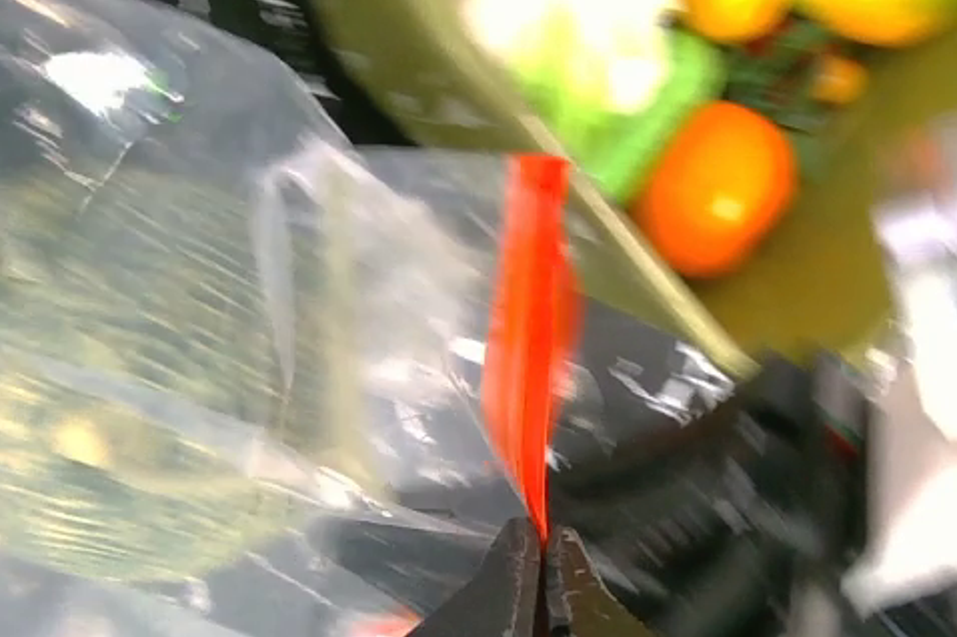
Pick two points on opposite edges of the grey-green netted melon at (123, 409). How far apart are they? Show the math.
Physical span ≈ 16.8 cm
Opposite edges: (123, 171), (123, 579)
Span in pixels = 579 - 171 = 408 px
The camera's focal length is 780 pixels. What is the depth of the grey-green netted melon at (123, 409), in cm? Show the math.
Depth = focal length * physical span / span in pixels = 780 * 16.8 / 408 = 32.1 cm
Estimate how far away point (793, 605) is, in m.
0.137
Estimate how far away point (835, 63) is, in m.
0.394
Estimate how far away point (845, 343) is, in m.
0.319
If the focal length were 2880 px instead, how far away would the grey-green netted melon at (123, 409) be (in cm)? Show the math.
Depth = focal length * physical span / span in pixels = 2880 * 16.8 / 408 = 118.6 cm
